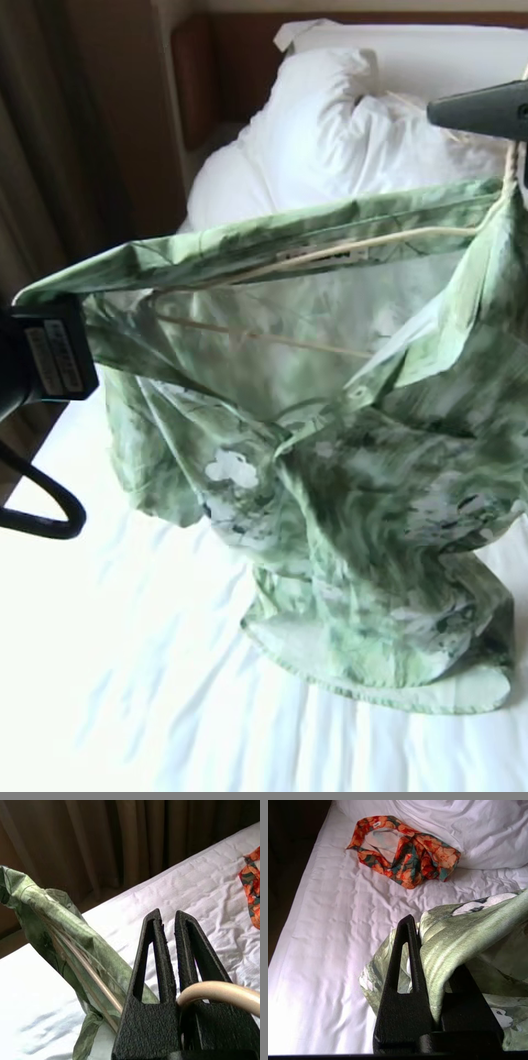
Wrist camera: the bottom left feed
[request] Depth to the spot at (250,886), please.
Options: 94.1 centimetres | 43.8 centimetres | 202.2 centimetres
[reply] 94.1 centimetres
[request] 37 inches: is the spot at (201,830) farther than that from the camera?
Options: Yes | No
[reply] Yes
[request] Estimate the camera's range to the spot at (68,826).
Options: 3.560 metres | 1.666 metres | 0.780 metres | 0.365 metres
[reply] 1.666 metres
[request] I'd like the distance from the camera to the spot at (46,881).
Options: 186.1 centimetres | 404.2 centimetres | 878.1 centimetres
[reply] 186.1 centimetres
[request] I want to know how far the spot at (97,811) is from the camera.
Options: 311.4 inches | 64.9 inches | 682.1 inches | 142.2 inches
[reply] 64.9 inches
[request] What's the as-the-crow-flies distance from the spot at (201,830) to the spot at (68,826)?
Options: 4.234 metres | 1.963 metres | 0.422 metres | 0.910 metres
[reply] 0.910 metres
